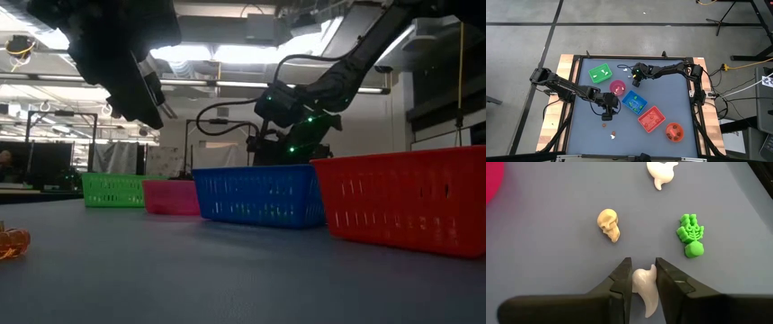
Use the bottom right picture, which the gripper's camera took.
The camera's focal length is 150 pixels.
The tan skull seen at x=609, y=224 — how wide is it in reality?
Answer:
2.1 cm
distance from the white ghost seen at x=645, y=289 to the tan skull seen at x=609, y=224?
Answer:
5.1 cm
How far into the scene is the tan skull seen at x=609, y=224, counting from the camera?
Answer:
10.4 cm
